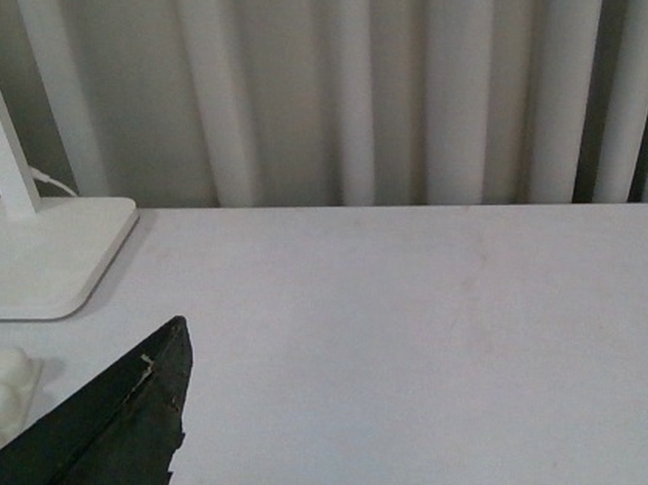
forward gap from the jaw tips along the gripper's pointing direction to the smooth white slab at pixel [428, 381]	0.216 meters
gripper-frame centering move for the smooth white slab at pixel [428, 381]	right: 0.022 meters, down: 0.242 meters
